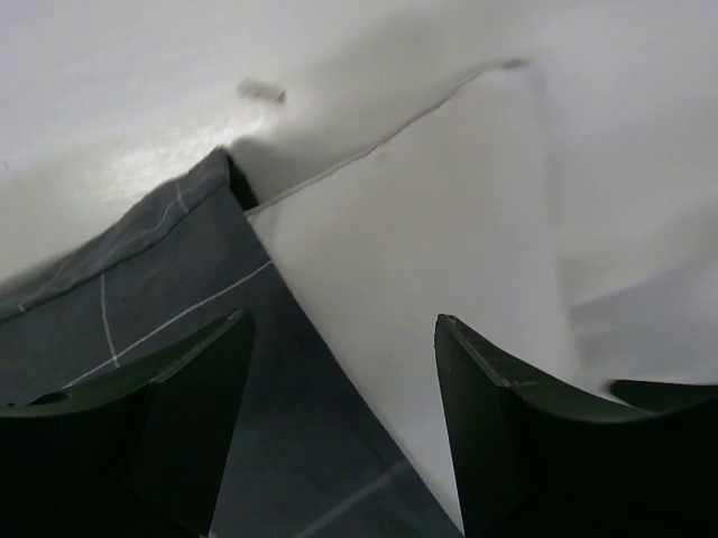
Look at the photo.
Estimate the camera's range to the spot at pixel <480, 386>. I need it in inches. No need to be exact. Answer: 4
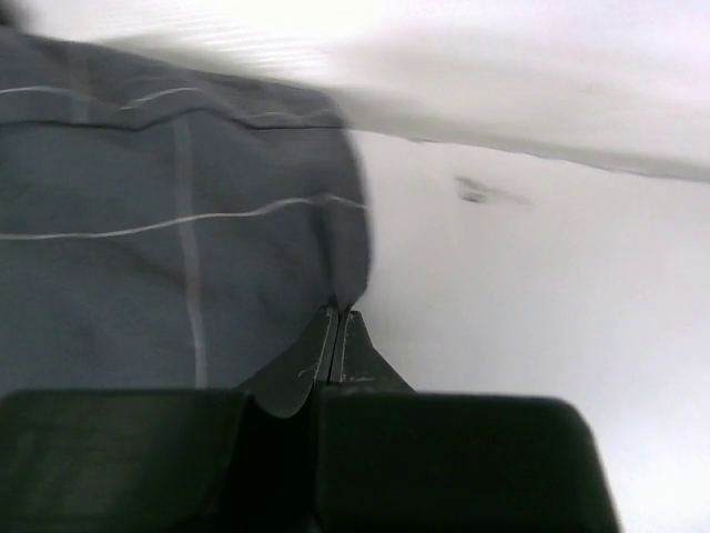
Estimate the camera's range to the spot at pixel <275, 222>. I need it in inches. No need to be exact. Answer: 7
